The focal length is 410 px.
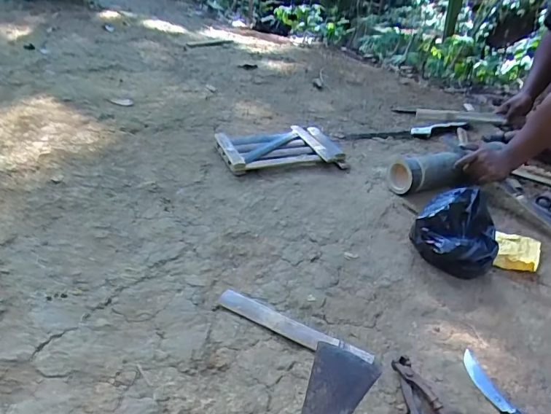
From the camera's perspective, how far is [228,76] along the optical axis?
6.626 ft

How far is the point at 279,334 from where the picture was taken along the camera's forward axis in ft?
2.239

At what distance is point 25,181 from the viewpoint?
1.027m

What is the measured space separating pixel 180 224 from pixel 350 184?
1.577 ft

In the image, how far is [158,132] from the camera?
133.4cm

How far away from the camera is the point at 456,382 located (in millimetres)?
636

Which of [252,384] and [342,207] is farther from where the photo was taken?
[342,207]

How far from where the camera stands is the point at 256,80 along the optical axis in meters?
1.955

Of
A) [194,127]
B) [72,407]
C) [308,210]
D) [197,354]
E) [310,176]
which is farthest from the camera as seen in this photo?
[194,127]

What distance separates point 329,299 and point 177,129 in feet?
2.815

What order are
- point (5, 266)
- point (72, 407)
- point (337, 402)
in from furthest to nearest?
point (5, 266)
point (72, 407)
point (337, 402)

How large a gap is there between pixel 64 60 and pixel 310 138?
51.03 inches

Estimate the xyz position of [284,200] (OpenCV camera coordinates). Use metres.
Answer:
(0.023, -0.017, 1.028)

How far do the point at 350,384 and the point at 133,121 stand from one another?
1209 millimetres

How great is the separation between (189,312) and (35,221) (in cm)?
44.9

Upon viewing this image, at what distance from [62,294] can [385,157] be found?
98.4cm

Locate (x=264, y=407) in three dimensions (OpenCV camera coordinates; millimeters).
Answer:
(-16, 280, 576)

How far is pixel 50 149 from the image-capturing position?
1156mm

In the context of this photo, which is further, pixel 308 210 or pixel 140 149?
pixel 140 149

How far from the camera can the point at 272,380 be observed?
0.616m

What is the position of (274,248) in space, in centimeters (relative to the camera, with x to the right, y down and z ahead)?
(-0.2, 8.7, 85.9)

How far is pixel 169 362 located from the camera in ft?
2.074

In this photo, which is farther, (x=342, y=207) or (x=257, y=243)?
(x=342, y=207)
